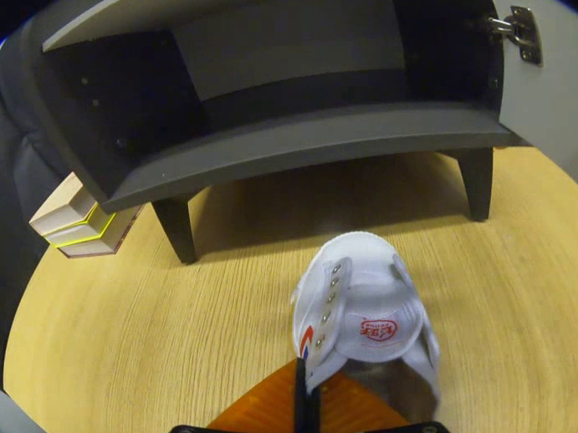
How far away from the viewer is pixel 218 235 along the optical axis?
30.8 centimetres

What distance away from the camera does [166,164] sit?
21.7 centimetres

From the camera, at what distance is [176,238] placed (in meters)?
0.271

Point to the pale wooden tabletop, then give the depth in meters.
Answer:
[519, 290], 0.163 meters

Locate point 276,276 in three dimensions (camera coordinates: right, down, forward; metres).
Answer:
(-0.012, 0.062, 0.244)

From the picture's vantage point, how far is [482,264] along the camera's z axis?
0.640 ft

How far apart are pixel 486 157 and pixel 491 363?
0.198 m

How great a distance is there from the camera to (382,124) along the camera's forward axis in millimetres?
186

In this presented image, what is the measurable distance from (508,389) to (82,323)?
469 millimetres

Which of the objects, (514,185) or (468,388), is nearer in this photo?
(468,388)

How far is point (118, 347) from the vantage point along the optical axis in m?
0.225

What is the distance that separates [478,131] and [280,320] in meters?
0.233

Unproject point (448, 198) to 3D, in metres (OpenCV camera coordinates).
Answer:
(0.173, -0.028, 0.264)

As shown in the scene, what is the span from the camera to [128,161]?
23.0cm

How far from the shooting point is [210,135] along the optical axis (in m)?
0.243

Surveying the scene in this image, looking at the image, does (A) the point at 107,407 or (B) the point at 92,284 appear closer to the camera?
(A) the point at 107,407

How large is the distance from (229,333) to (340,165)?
10.31 inches
